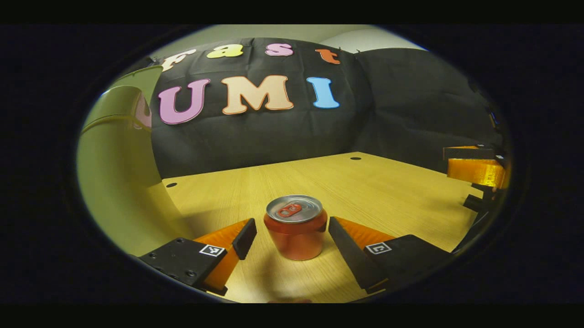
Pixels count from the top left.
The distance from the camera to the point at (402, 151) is 0.644 m.
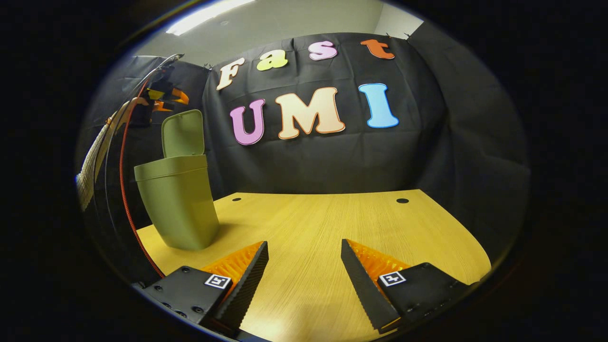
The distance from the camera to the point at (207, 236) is 0.354 m.
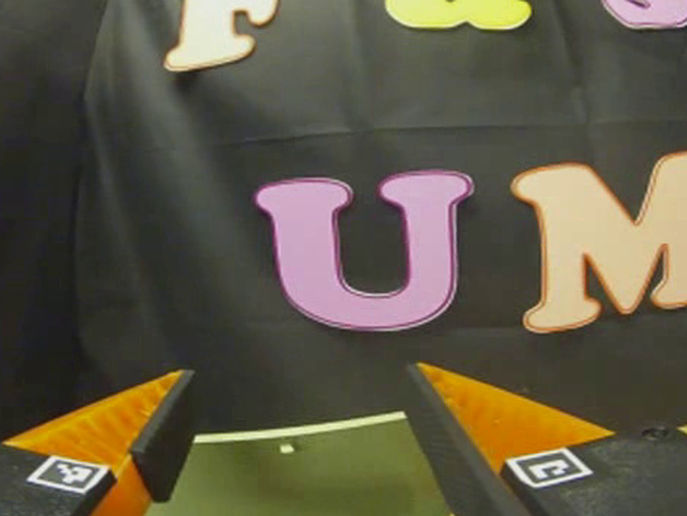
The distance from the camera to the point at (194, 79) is 0.741 m.
